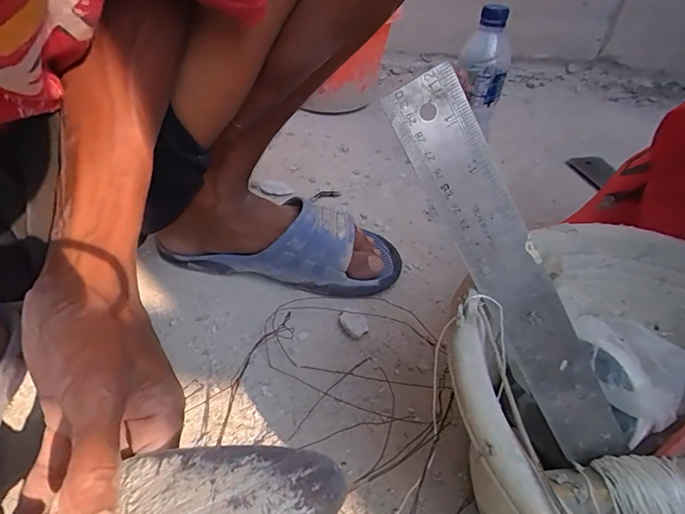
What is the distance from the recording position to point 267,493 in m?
0.170

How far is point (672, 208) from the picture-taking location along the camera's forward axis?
37.4 centimetres

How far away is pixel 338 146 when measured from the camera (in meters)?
0.695

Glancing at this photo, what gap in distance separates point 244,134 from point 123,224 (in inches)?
6.27

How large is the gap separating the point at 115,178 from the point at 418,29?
110.2cm

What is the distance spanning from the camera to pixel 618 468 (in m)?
0.238

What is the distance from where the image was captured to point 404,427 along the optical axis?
1.147 feet

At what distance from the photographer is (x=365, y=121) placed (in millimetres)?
785

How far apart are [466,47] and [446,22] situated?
57.7 centimetres

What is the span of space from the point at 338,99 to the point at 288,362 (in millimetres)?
506

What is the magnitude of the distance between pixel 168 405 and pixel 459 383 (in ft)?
0.493

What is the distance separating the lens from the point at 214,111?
330 mm

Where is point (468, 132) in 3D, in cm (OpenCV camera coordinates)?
(6.2, -6.1, 21.0)

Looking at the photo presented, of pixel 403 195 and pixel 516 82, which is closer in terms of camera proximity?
pixel 403 195

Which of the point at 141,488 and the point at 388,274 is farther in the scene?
the point at 388,274

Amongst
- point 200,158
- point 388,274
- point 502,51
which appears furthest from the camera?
point 502,51

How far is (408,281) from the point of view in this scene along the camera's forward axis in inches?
18.84

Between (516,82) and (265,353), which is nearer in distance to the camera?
(265,353)

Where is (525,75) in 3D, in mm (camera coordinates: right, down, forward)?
(415, -412, 972)

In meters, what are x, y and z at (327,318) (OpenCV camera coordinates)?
(-0.015, 0.061, 0.430)

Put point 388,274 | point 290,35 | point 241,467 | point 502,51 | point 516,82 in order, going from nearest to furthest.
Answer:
1. point 241,467
2. point 290,35
3. point 388,274
4. point 502,51
5. point 516,82

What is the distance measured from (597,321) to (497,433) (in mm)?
168

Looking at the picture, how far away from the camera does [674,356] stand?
282 mm
